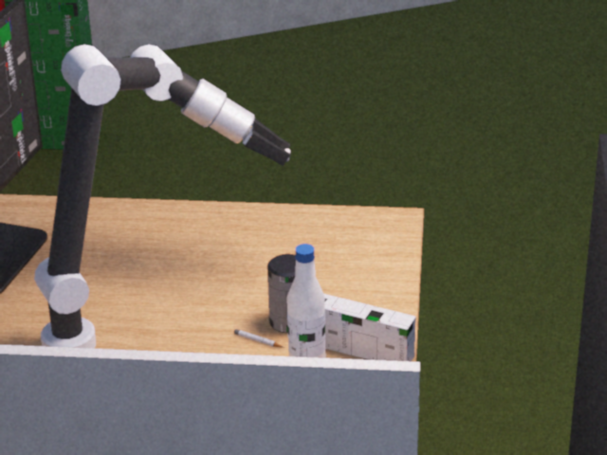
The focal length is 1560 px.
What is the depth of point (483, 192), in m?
4.67
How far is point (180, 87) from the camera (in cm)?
254.6
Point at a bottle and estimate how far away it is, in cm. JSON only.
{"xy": [305, 308], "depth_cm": 243.6}
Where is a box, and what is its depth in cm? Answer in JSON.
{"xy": [368, 331], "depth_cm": 251.7}
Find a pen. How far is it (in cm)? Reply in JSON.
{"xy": [257, 338], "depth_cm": 259.1}
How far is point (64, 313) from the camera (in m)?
2.51
